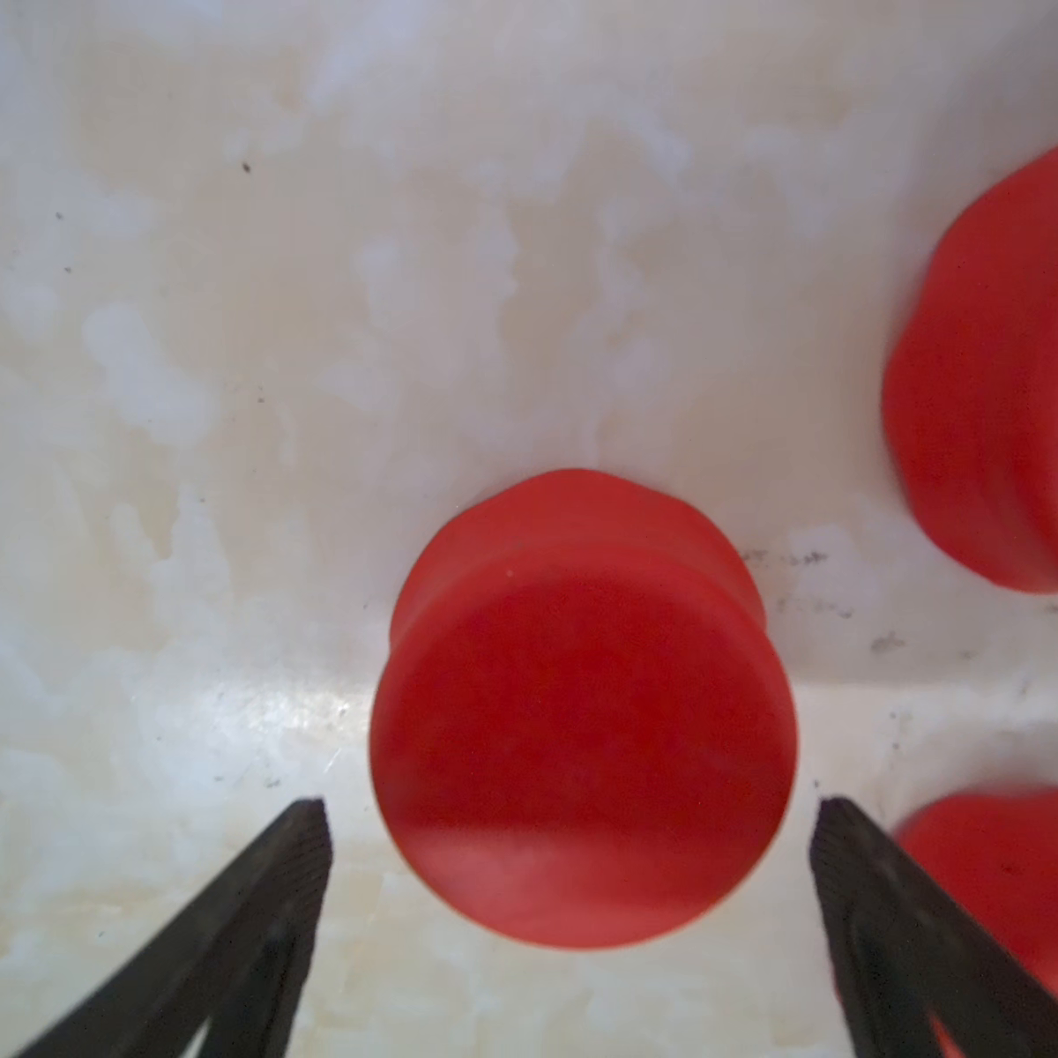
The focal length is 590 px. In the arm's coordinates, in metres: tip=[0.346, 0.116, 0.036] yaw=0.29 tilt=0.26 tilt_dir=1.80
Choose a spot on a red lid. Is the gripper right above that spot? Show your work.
Red lid: at (585, 711)
Where the gripper would land: (573, 844)
Offset right in the image ≈ 0.001 m
Offset up in the image ≈ 0.026 m
Image right, in the arm's axes = (cos(yaw), sin(yaw)) = (cos(0.29), sin(0.29)) = (0.958, 0.286)
Image up, in the arm's axes = (-sin(yaw), cos(yaw)) = (-0.286, 0.958)
Move = offset right × image right + offset up × image up = 0.001 × (0.958, 0.286) + 0.026 × (-0.286, 0.958) = (-0.006, 0.025) m
New position = tip + move = (0.346, 0.116) + (-0.006, 0.025) = (0.340, 0.141) m
Length of the move = √((-0.006)² + 0.025²) = 0.026 m
Lined up (within 0.02 m)? 0.026 ≥ 0.02, so no
